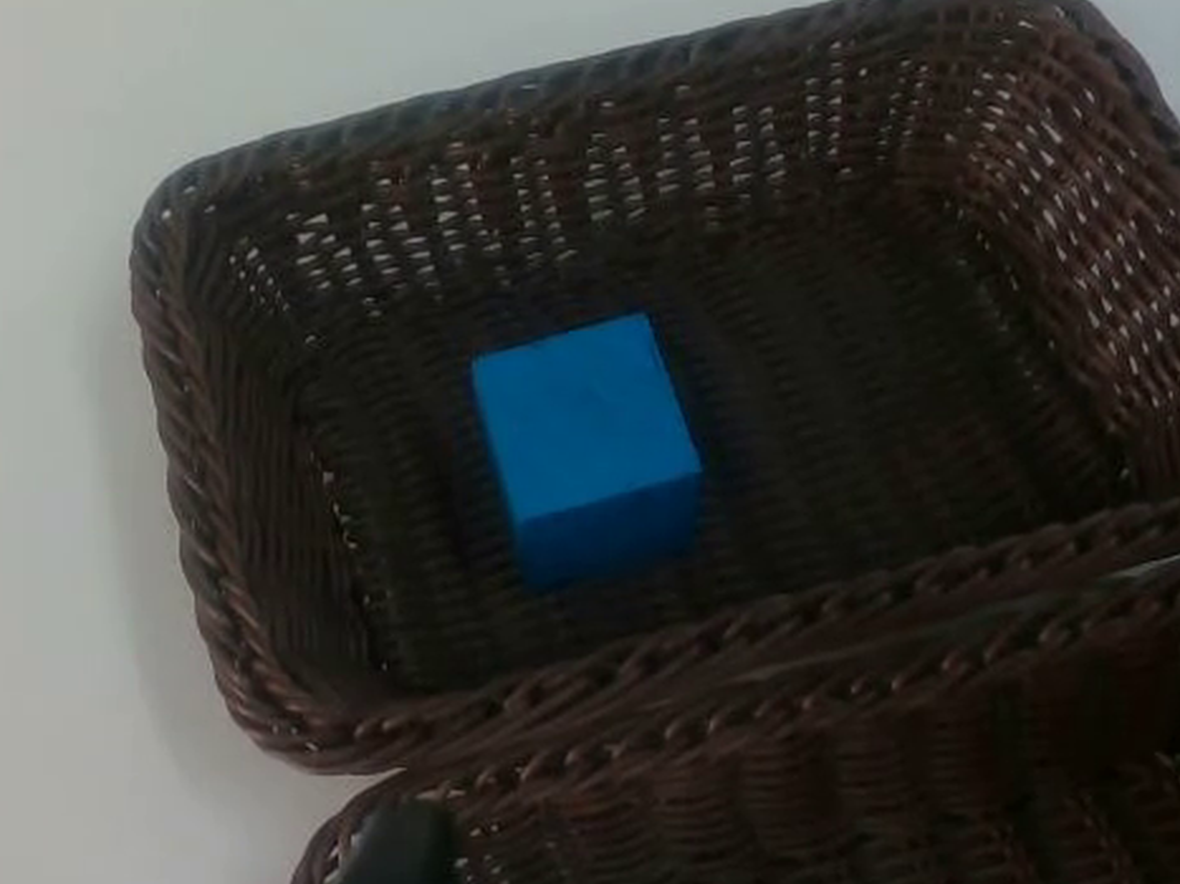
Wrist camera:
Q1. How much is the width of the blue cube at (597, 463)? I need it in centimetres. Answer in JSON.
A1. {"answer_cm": 4.9}

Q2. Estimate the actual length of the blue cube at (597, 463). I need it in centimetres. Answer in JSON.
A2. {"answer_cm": 6.9}

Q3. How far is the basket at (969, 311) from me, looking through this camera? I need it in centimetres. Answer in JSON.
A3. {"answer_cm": 47.5}

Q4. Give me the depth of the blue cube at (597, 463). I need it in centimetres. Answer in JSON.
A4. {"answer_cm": 39.4}

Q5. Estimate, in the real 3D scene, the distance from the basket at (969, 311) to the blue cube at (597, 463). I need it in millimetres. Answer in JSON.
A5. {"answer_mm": 151}

